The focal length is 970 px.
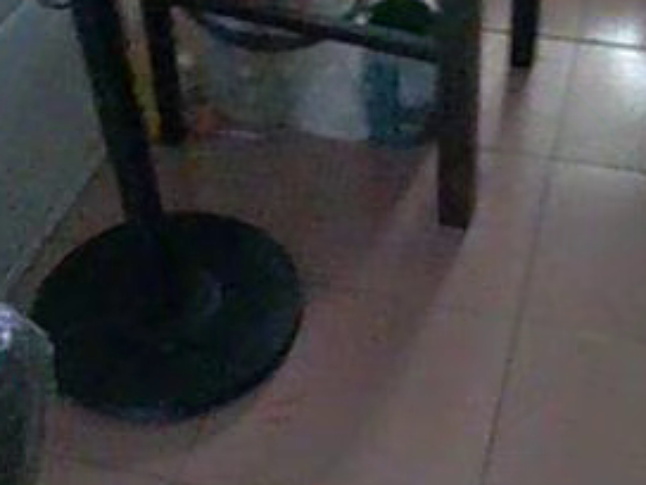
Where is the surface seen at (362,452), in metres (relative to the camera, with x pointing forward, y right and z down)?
(0.889, 0.038, 0.199)

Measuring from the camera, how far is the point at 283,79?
3.805ft

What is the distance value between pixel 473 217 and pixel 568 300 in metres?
0.157

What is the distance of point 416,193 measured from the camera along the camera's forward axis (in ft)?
3.713

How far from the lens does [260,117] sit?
3.958 feet

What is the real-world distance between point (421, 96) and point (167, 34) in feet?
0.989

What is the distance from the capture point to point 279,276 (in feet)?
3.328

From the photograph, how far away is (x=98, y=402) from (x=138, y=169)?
0.231m

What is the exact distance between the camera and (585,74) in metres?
1.273

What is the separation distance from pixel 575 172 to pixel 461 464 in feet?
1.405

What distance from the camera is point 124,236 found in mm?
1073

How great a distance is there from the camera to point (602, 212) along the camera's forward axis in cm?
108.5

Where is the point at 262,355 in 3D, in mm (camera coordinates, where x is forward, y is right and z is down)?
(944, -59, 113)

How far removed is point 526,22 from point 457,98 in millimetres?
347

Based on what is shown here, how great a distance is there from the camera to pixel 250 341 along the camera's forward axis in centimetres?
95.7

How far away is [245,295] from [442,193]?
248 millimetres

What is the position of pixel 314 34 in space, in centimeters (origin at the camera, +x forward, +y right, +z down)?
(101.3, -0.7, -21.5)

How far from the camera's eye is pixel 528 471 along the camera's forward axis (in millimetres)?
863
